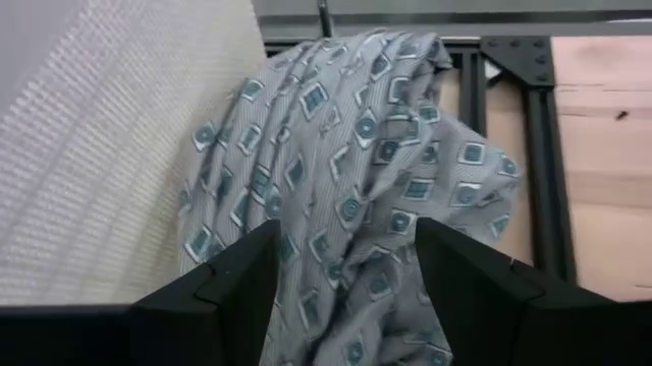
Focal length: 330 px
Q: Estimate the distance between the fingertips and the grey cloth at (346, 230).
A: 7.1 centimeters from the fingertips.
